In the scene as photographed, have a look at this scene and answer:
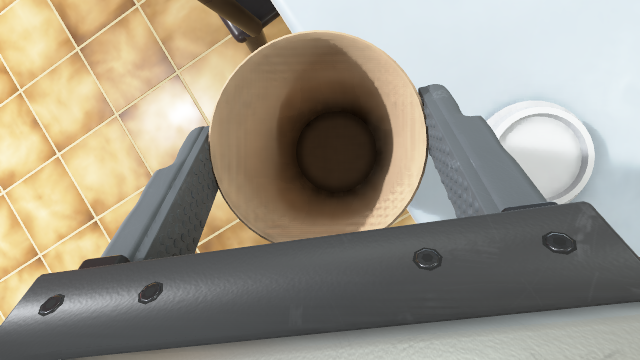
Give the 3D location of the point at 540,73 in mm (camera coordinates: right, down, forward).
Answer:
(181, -87, 289)

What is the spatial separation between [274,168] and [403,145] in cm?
7.6

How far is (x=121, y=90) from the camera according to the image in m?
1.118

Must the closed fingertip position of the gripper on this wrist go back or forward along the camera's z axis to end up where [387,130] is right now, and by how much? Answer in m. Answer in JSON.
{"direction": "forward", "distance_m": 0.042}

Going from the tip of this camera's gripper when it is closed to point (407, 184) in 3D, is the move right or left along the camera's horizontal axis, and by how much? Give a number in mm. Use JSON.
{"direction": "right", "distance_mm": 37}

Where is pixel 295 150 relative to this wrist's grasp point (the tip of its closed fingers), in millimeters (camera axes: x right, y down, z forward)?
(-16, 2, 96)

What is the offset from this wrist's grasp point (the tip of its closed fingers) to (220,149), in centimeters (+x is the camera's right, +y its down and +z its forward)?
(-4.0, 1.0, -0.4)

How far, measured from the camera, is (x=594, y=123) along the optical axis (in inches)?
11.27

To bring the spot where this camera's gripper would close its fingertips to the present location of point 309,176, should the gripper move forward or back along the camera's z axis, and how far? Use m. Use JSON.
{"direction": "forward", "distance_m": 0.097}

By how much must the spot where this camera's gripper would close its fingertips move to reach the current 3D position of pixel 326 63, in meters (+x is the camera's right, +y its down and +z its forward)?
(0.005, -0.030, 0.010)

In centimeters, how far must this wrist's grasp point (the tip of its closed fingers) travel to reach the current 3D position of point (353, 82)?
4.2

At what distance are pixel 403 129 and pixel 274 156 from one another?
0.264 ft

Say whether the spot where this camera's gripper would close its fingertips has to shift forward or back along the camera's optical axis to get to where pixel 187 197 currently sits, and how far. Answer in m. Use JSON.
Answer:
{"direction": "back", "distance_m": 0.032}

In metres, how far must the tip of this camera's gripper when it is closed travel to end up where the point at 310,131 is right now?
0.096

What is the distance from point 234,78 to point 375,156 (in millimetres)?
127

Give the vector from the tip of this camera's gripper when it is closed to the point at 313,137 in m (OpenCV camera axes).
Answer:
(-0.003, -0.007, 0.095)

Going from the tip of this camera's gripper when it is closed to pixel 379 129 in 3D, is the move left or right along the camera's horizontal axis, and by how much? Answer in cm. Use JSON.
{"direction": "right", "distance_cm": 3.8}

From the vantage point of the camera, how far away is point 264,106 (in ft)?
0.577

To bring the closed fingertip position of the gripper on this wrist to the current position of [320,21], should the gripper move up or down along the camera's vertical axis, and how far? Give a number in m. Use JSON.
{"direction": "up", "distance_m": 0.115}

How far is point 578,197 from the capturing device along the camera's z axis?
29.1 cm
